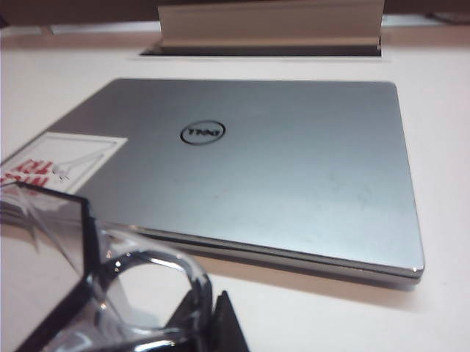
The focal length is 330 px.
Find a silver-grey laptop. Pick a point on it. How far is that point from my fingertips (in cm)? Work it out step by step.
Where the fingertips would meet: pixel (208, 304), depth ≈ 9.6 cm
Silver-grey laptop: pixel (277, 174), depth ≈ 23.6 cm
Ahead = object depth − fingertip depth = 23.6 − 9.6 = 14.0 cm
Right of the fingertips ≈ 3.6 cm
Down from the fingertips ≈ -3.8 cm
Distance = √(ahead² + right² + down²) = √(14.0² + 3.6² + (-3.8)²) = 14.9 cm
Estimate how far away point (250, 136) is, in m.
0.279
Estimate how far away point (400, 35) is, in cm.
49.9
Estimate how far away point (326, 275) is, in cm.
19.1
